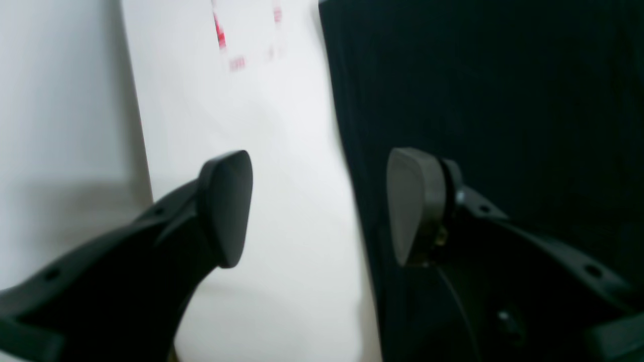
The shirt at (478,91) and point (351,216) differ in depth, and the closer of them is the shirt at (478,91).
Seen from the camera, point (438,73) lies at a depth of 0.251 m.
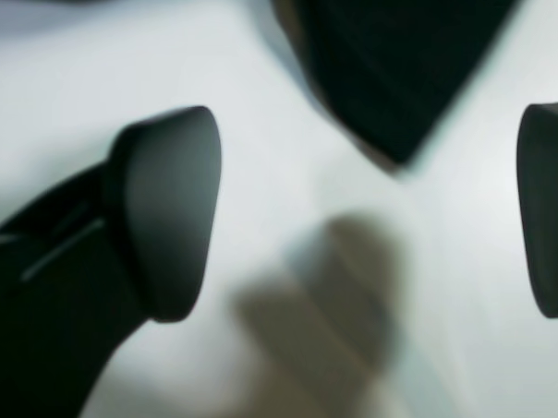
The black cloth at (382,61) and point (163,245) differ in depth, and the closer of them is point (163,245).
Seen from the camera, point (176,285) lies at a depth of 0.094 m.
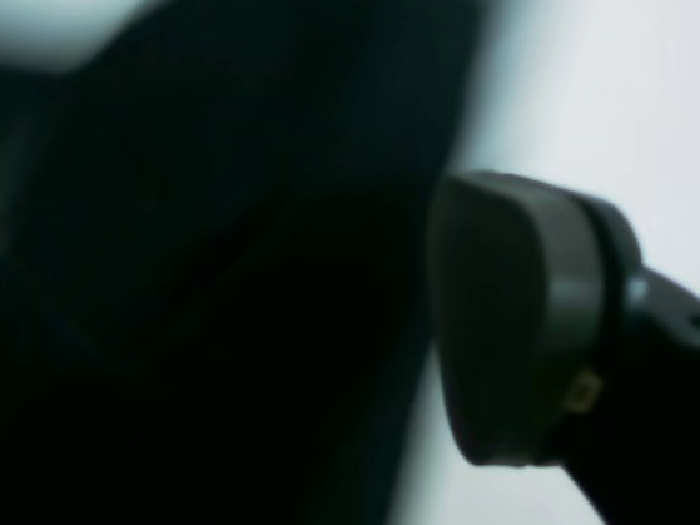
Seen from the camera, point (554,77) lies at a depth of 0.188 m.
